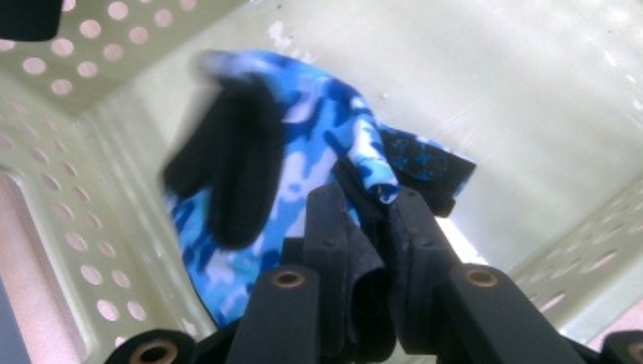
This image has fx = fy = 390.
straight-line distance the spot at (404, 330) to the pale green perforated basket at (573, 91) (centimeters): 15.4
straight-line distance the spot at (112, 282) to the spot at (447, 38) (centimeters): 18.4
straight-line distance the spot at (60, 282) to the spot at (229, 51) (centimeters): 13.5
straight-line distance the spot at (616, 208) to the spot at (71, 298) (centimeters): 18.5
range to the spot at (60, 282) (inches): 5.1
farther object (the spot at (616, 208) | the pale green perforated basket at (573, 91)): pale green perforated basket at (573, 91)
